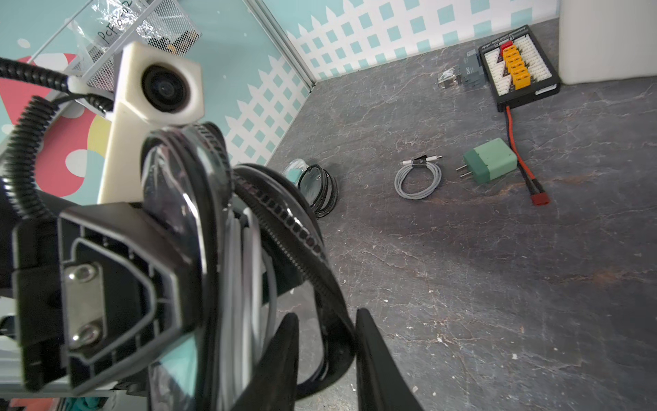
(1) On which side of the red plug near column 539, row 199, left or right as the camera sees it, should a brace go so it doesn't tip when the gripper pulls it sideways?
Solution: Left.
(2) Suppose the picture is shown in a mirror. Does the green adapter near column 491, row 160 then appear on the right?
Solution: No.
